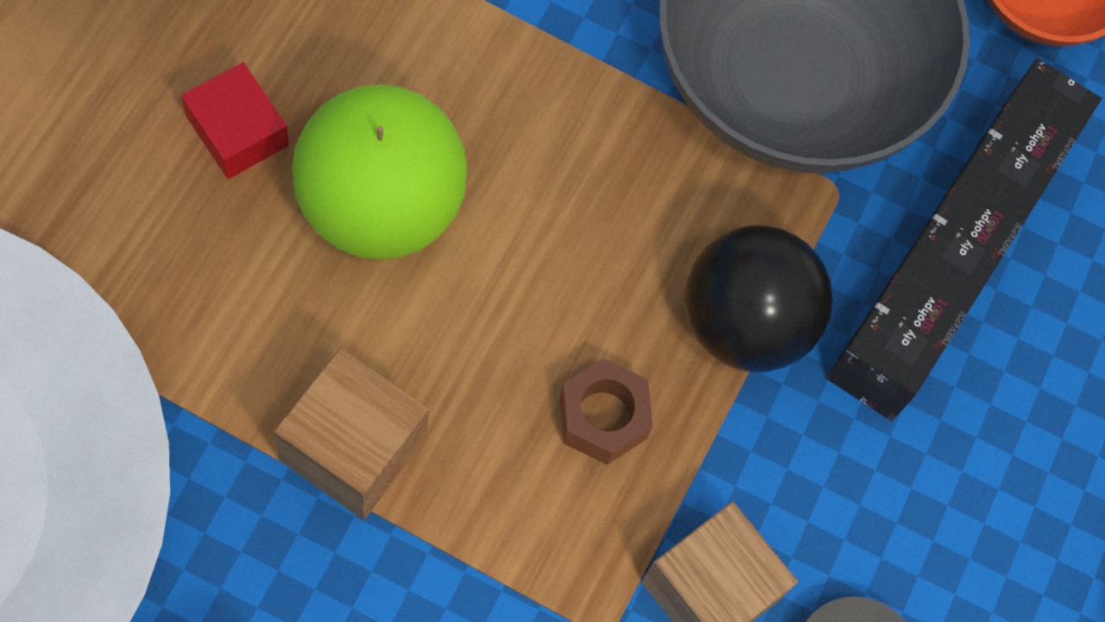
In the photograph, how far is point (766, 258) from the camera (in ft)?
2.710

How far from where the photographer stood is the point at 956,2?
2.931ft

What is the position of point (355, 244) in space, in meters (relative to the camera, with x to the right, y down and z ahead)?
(-0.088, -0.029, 0.837)

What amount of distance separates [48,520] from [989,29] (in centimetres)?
51.6

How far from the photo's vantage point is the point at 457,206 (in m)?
0.848

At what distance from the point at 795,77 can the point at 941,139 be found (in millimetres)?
78

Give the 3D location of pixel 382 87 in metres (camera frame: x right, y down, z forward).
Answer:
(-0.076, -0.100, 0.844)

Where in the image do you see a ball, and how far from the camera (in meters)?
[758,298], 0.821 meters

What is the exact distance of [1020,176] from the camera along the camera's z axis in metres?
0.878

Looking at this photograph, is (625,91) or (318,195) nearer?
(318,195)

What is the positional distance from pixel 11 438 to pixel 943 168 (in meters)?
0.458

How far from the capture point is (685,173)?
0.910m

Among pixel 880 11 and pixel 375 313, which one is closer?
pixel 375 313

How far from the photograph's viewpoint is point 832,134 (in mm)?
917

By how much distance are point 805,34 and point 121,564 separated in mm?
417

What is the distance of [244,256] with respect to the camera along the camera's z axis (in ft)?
2.872

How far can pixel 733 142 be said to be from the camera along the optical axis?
0.865 m
